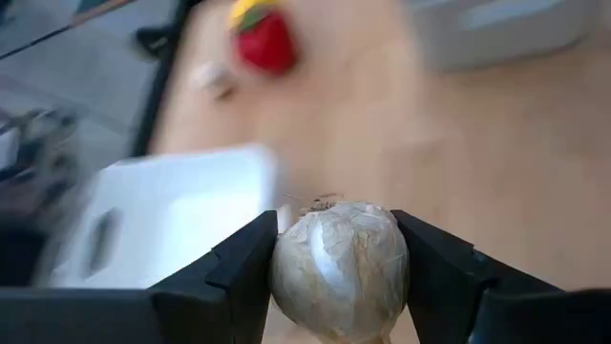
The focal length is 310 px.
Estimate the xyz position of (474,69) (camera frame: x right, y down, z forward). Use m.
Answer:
(0.134, -0.086, 0.248)

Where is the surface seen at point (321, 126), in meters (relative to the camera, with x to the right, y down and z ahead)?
(0.012, -0.046, 0.295)

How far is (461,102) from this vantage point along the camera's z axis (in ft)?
0.799

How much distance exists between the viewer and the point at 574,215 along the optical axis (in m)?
0.189

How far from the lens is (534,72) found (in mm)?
228

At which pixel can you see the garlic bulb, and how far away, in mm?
(340, 269), 78 mm

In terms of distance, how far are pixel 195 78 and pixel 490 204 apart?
36.8cm

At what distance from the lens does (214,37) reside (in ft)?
1.377

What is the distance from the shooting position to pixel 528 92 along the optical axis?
0.737 ft

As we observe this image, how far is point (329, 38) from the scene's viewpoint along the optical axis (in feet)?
1.076

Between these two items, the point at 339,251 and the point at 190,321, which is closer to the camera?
the point at 190,321

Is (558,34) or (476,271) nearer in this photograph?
(476,271)

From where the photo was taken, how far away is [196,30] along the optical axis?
1.464 ft

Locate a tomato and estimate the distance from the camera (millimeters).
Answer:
(265, 43), 304 millimeters

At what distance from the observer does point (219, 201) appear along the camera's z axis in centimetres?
31.3

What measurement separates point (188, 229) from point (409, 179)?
223mm

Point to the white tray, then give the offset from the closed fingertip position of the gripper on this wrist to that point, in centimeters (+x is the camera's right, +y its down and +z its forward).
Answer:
(163, 225), offset (-16.5, 3.5, 22.1)

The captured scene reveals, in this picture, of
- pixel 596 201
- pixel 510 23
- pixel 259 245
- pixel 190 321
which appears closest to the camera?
pixel 190 321

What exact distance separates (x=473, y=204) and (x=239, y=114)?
0.251 m

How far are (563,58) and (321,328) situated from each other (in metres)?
0.262
